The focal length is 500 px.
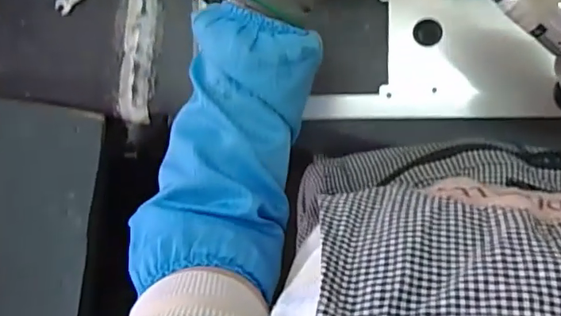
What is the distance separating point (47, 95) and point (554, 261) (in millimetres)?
596

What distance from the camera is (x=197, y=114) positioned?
388 millimetres

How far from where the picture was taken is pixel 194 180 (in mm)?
377

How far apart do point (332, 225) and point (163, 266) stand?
0.131m

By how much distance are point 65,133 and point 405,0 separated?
43.8 centimetres

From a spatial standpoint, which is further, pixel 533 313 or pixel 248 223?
pixel 248 223

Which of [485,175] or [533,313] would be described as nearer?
[533,313]

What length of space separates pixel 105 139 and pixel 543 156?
490 mm

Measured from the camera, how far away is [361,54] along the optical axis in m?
0.539

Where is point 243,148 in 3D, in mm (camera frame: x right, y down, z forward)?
(-27, -9, 386)

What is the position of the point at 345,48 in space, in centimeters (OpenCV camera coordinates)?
(7.4, -12.4, 55.0)

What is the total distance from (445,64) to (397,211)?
0.919 ft

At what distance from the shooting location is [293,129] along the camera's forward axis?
0.423 meters

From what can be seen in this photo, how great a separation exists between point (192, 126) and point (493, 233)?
0.749 feet

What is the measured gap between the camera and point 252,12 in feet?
1.272

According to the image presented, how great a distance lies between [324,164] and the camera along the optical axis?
1.723ft

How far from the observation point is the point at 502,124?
0.533m

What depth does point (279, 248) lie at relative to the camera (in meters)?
0.400

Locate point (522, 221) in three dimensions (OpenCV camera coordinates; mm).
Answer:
(132, 34, 267)

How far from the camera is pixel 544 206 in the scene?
30.2 centimetres
